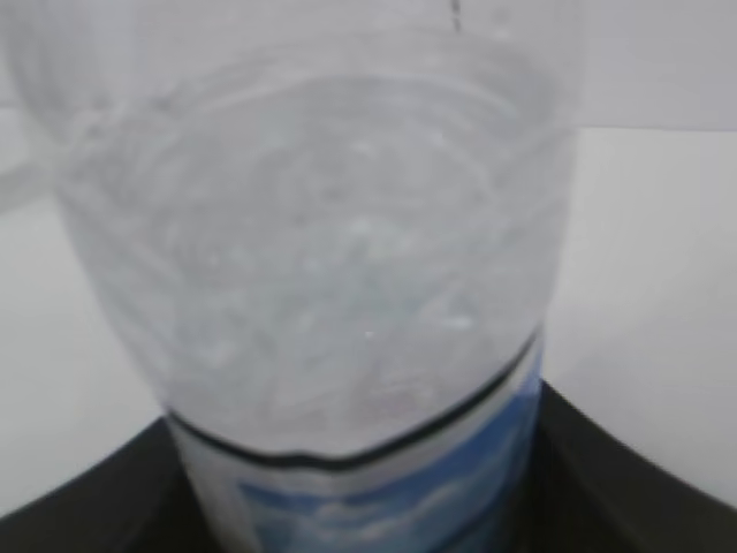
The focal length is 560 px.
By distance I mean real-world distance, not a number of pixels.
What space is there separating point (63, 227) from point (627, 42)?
35.9cm

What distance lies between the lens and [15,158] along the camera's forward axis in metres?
0.455

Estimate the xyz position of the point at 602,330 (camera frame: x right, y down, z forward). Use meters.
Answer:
(0.097, 0.031, 0.237)

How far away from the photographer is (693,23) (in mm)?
313

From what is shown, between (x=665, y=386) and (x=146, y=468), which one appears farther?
(x=665, y=386)

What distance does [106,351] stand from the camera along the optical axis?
265 millimetres

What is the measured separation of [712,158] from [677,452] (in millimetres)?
206

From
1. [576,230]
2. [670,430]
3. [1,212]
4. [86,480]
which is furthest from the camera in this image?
[1,212]

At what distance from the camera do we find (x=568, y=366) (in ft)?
0.736

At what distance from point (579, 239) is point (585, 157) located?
0.083m

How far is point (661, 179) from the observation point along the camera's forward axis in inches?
12.57

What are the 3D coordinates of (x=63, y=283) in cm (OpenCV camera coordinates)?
(-16.9, 1.5, 31.3)

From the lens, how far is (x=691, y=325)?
233mm

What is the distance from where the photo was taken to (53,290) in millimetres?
309

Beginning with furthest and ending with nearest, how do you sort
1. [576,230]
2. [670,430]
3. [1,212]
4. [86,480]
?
1. [1,212]
2. [576,230]
3. [670,430]
4. [86,480]

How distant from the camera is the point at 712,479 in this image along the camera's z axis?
7.11 inches

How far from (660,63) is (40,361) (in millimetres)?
365

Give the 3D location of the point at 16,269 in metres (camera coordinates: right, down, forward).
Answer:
(-0.206, 0.008, 0.331)

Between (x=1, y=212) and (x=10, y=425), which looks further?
(x=1, y=212)

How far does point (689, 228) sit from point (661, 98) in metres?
0.102

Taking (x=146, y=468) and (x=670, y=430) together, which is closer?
(x=146, y=468)

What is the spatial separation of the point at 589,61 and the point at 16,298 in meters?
0.353

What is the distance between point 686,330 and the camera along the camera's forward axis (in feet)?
0.759
